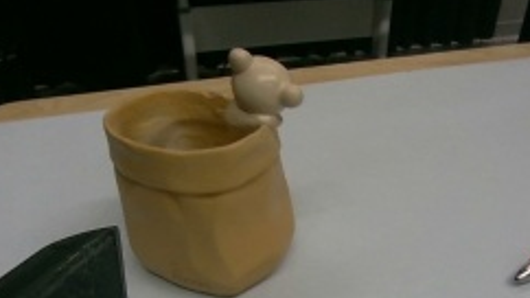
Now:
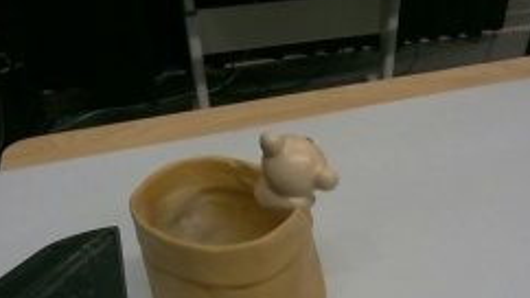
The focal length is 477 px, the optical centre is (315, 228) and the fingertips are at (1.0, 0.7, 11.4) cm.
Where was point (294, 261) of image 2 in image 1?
[261, 177]
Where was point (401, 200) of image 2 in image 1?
[375, 156]
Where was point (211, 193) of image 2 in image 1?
[186, 126]
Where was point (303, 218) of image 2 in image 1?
[270, 135]
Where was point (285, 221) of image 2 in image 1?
[251, 133]
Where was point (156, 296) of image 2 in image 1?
[127, 214]
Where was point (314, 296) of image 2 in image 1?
[281, 220]
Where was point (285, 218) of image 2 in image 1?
[252, 131]
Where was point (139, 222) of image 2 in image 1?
[110, 134]
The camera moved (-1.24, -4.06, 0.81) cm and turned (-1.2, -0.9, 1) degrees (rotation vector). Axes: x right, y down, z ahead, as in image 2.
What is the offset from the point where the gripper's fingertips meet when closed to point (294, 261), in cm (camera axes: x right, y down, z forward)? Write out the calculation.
Match in image 1: (261, 177)
Lens distortion: small
Without the rotation = (261, 177) rotated by (1.2, 0.9, -1) degrees = (267, 168)
Shift in y = 168 - 261 = -93 px
Pixels from centre = 168 - 228 = -60 px
Depth = (focal length * move down - pixels from centre * move ahead) / shift = (477 * (-4.06) - (-60) * 0.81) / (-93) = (-1936.62 - (-48.6)) / (-93) = -1888.02 / (-93) = 20.3 cm
Right of the camera = (x - centre x) * depth / focal length = (294 - 315) * 20.3 / 477 = -0.9 cm
Down from the camera = (y - centre y) * depth / focal length = (261 - 228) * 20.3 / 477 = 1.4 cm
Offset = (right, down, depth) - fingertips = (-0.9, 1.4, 20.3) - (1.0, 0.7, 11.4) = (-1.9, 0.7, 8.9) cm
Would closing now pinch that exact spot? no
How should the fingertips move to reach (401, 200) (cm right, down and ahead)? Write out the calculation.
Match in image 1: (375, 156)
Lens distortion: small
Without the rotation = (375, 156) rotated by (1.2, 0.9, -1) degrees = (381, 144)
Shift in y = 144 - 200 = -56 px
Pixels from centre = 144 - 228 = -84 px
Depth = (focal length * move down - pixels from centre * move ahead) / shift = (477 * (-4.06) - (-84) * 0.81) / (-56) = (-1936.62 - (-68.04)) / (-56) = -1868.58 / (-56) = 33.4 cm
Right of the camera = (x - centre x) * depth / focal length = (401 - 315) * 33.4 / 477 = 6.0 cm
Down from the camera = (y - centre y) * depth / focal length = (200 - 228) * 33.4 / 477 = -2.0 cm
Offset = (right, down, depth) - fingertips = (6.0, -2.0, 33.4) - (1.0, 0.7, 11.4) = (5.0, -2.7, 22.0) cm
Would closing now pinch that exact spot? no
